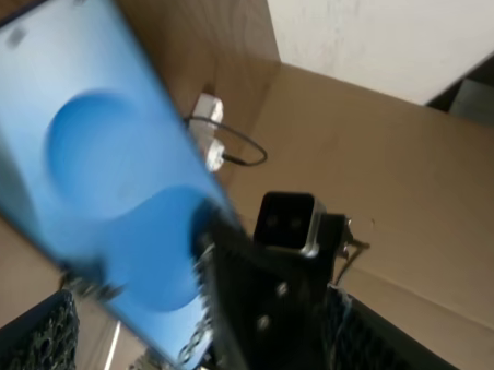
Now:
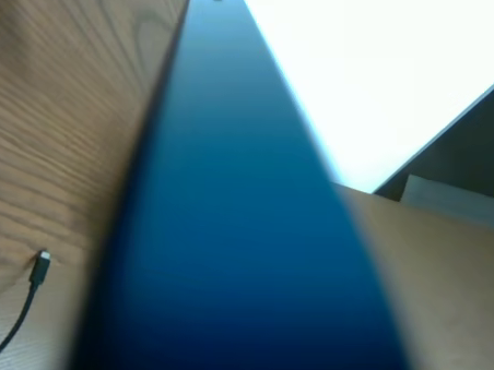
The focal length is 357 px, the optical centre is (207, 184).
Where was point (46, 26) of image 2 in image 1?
out of view
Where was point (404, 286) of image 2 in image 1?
[448, 217]
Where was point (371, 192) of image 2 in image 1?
[423, 104]
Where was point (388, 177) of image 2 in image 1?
[448, 85]
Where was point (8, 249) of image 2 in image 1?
out of view
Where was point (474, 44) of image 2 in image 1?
out of view
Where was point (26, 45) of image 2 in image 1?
out of view
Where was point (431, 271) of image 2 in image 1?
[483, 201]
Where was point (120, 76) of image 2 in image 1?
out of view
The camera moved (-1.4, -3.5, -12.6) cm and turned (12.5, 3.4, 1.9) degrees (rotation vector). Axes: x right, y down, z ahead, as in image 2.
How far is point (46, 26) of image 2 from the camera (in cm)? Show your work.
In image 1: out of view, so can't triangulate
Depth by eye ≈ 25.2 cm
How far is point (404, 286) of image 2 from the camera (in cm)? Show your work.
In image 1: (448, 217)
Lens distortion: small
Without the rotation = (448, 217) rotated by (-12.5, -3.4, -1.9) degrees = (430, 288)
Shift in x = 430 - 404 = 26 px
Pixels from centre = 430 - 207 = 223 px
Depth = (focal length · move right - pixels from centre · move ahead) / shift = (357 · (-1.4) - 223 · (-12.6)) / 26 = (-499.8 - (-2809.8)) / 26 = 2310 / 26 = 88.8 cm
